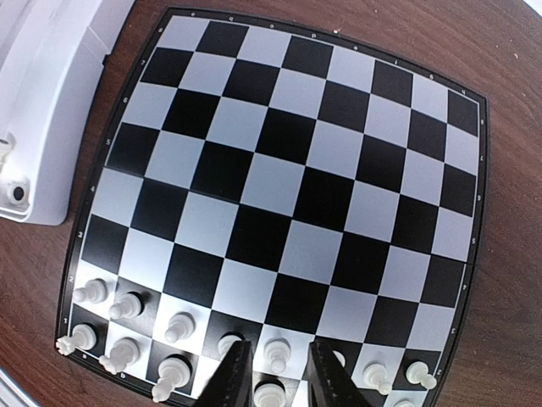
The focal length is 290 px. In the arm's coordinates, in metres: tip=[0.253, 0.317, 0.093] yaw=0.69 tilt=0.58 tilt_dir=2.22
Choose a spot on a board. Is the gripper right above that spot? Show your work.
Board: pixel (322, 111)
Spot straight below the gripper: (276, 315)
Gap right in the image ≈ 0.032 m
Gap up in the image ≈ 0.123 m
Image right, in the arm's axes = (cos(yaw), sin(yaw)) = (cos(0.69), sin(0.69)) = (0.771, 0.637)
Image up, in the arm's axes = (-sin(yaw), cos(yaw)) = (-0.637, 0.771)
Move = gap right × image right + gap up × image up = 0.032 × (0.771, 0.637) + 0.123 × (-0.637, 0.771) = (-0.054, 0.115) m
New position = tip + move = (0.253, 0.317) + (-0.054, 0.115) = (0.199, 0.432) m
Distance to move = √((-0.054)² + 0.115²) = 0.127 m
Lined up (within 0.02 m)? 0.127 ≥ 0.02, so no
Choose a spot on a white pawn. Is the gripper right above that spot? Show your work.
White pawn: pixel (277, 354)
Spot straight below the gripper: (276, 315)
Gap right in the image ≈ 0.000 m
Gap up in the image ≈ -0.026 m
Image right, in the arm's axes = (cos(yaw), sin(yaw)) = (cos(0.69), sin(0.69)) = (0.771, 0.637)
Image up, in the arm's axes = (-sin(yaw), cos(yaw)) = (-0.637, 0.771)
Move = gap right × image right + gap up × image up = 0.000 × (0.771, 0.637) + (-0.026) × (-0.637, 0.771) = (0.017, -0.020) m
New position = tip + move = (0.253, 0.317) + (0.017, -0.020) = (0.270, 0.297) m
Distance to move = √(0.017² + (-0.020)²) = 0.026 m
Lined up (within 0.02 m)? 0.026 ≥ 0.02, so no
